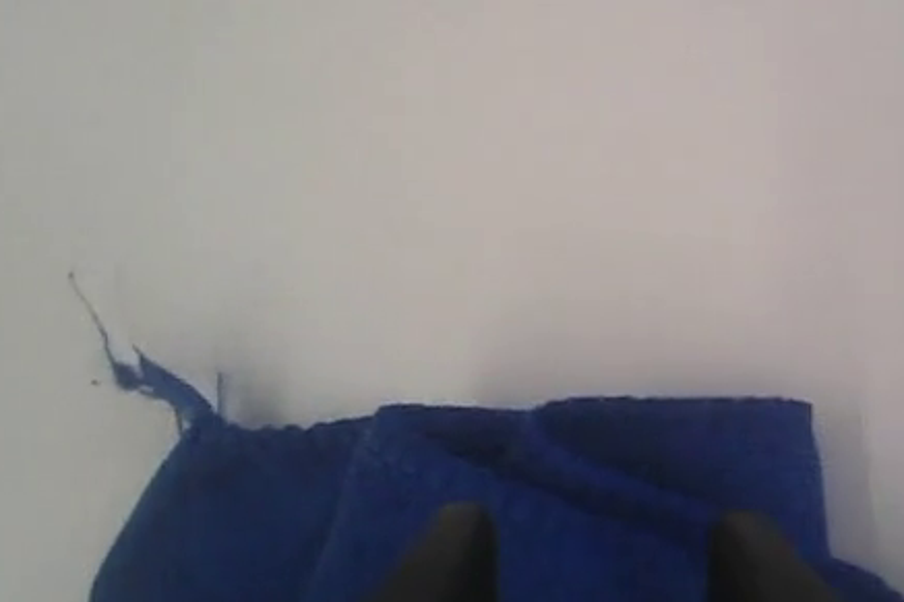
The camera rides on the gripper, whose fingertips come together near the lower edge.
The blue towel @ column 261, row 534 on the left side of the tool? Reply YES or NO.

YES

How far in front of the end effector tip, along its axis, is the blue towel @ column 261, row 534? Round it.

4 cm

